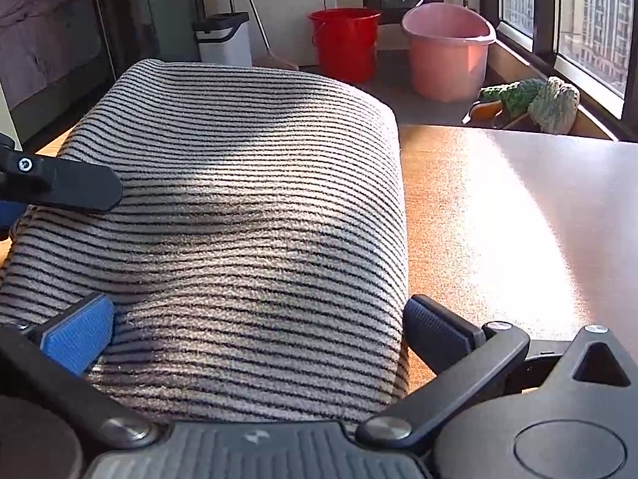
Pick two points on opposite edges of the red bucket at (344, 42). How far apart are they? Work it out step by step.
Actual size ≈ 29.9 cm
Edges: (314, 46), (377, 46)
Size in the image = 377 − 314 = 63 px
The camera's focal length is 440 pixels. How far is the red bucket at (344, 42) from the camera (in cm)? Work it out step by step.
Distance from the camera = focal length × actual size / size in the image = 440 × 29.9 / 63 = 208.8 cm
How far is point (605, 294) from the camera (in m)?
0.16
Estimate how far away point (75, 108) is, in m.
2.09
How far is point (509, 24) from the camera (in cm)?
187.3
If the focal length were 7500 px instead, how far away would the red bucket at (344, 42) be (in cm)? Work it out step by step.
Distance from the camera = focal length × actual size / size in the image = 7500 × 29.9 / 63 = 3559.5 cm
